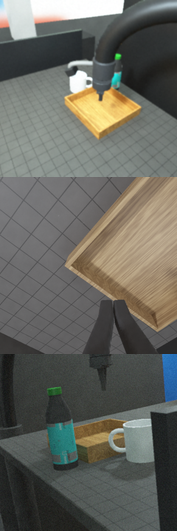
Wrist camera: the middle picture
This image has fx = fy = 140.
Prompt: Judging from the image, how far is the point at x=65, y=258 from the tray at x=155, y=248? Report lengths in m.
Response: 0.152

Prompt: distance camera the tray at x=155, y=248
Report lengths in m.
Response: 0.232

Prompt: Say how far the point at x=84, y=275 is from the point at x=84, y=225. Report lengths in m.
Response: 0.077

